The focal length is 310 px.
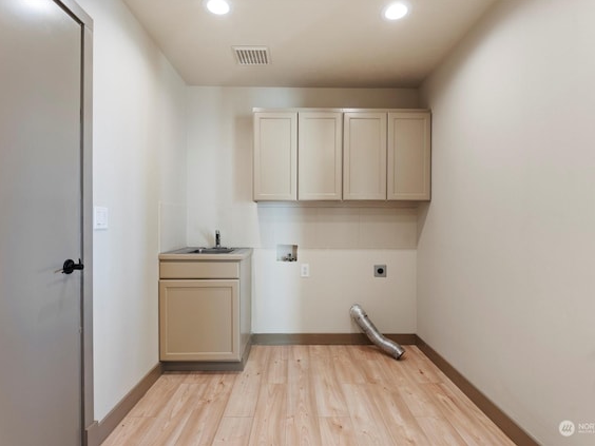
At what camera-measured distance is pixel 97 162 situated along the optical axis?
5.37ft

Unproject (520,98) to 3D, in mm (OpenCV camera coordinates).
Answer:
(1168, -651, 1634)

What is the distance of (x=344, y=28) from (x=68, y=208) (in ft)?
6.40

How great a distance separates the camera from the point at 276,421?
1.82m

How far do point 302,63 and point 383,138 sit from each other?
36.6 inches

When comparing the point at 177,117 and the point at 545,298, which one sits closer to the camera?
the point at 545,298

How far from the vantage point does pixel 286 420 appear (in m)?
1.83

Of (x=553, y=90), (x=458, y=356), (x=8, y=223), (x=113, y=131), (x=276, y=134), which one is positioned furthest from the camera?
(x=276, y=134)

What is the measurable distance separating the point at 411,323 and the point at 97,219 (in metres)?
2.76

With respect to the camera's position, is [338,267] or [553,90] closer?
[553,90]

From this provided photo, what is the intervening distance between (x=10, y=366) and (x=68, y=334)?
0.28m

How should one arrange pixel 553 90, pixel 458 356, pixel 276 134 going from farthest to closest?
pixel 276 134 → pixel 458 356 → pixel 553 90

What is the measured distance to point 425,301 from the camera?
2838 millimetres

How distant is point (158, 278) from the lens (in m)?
2.40

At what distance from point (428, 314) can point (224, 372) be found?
5.89ft

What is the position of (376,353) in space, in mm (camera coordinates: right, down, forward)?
(705, 1172, 2816)

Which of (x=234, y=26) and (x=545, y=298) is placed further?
(x=234, y=26)

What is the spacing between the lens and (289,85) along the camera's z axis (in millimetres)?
3016

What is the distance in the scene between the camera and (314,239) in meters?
3.06

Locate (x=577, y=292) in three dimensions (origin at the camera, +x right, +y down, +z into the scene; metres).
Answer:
(1.17, 0.29, 1.31)

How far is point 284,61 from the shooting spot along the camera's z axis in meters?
2.55

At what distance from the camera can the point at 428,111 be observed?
273cm

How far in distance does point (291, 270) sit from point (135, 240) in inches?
57.6
